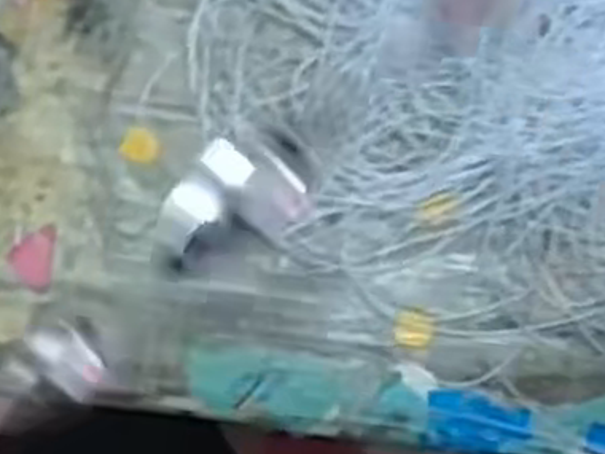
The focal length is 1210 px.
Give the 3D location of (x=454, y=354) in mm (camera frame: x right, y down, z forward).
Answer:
(45, 38, 361)

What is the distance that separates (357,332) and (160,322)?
0.059 m

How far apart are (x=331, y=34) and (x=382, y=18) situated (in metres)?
0.017

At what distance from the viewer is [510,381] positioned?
14.18 inches

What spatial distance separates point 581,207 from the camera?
37.0 centimetres

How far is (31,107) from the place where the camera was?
368 millimetres

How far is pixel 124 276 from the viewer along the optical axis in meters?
0.359

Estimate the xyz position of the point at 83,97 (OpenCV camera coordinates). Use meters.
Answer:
(-0.067, -0.040, 0.370)

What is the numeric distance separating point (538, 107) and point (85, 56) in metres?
0.141

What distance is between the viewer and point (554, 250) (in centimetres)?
36.9

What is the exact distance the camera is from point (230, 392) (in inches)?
14.13

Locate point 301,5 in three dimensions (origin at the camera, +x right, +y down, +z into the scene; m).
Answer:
(0.000, -0.070, 0.380)

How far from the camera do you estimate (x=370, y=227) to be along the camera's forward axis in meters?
0.366

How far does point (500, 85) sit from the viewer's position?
1.222 feet

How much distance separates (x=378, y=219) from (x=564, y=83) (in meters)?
0.071

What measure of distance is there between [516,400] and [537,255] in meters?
0.044

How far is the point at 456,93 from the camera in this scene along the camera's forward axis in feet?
1.223

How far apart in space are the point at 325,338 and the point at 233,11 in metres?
0.106
